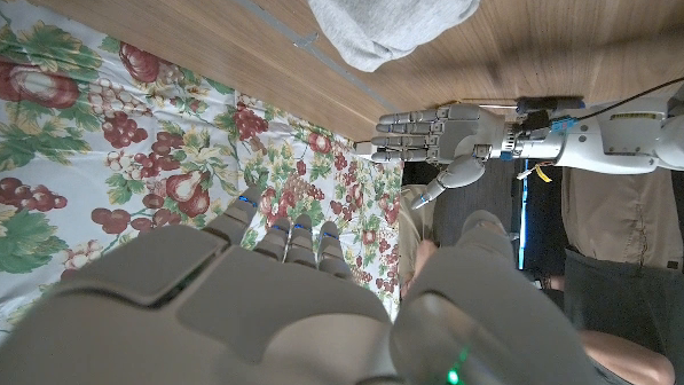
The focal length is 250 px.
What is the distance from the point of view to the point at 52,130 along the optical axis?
37.4 cm

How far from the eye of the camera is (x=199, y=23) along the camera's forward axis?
37.6cm

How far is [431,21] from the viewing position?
0.200 metres

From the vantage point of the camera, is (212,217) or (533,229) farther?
(533,229)

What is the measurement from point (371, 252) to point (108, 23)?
91.8 centimetres

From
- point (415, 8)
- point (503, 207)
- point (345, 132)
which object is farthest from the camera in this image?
point (503, 207)

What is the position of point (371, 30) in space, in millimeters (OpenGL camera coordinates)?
(25, 125, -216)

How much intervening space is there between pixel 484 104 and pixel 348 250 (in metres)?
0.595

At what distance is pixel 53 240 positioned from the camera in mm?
374

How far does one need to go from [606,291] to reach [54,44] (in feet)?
5.300

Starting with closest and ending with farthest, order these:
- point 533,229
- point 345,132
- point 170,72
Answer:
point 170,72 < point 345,132 < point 533,229

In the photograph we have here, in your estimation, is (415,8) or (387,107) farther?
(387,107)

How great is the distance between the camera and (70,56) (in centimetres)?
39.0

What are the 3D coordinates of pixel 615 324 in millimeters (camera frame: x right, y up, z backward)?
(1028, -461, -941)

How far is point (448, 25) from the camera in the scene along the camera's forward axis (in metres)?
0.210

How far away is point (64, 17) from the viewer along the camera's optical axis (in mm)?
386

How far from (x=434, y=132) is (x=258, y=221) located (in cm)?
44.4

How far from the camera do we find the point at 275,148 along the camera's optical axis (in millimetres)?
664

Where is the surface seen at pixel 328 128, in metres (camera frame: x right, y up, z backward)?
(-0.044, 0.187, -0.816)

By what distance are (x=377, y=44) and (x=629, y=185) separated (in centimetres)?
113.9

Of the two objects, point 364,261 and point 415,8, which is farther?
point 364,261

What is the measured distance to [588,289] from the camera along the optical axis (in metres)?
1.004

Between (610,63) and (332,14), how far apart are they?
43.4 centimetres
